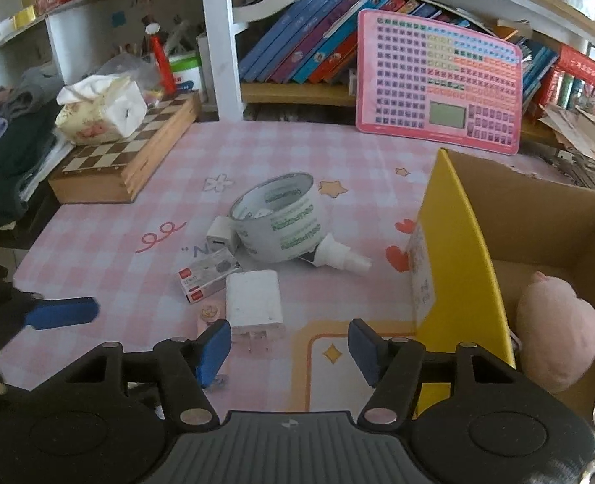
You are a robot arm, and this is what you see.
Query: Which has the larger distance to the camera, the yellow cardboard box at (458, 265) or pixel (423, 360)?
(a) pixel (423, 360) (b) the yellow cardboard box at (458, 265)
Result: (b) the yellow cardboard box at (458, 265)
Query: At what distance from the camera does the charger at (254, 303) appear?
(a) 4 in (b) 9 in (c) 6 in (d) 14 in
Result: (b) 9 in
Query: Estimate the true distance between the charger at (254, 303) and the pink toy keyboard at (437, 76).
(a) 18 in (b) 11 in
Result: (a) 18 in
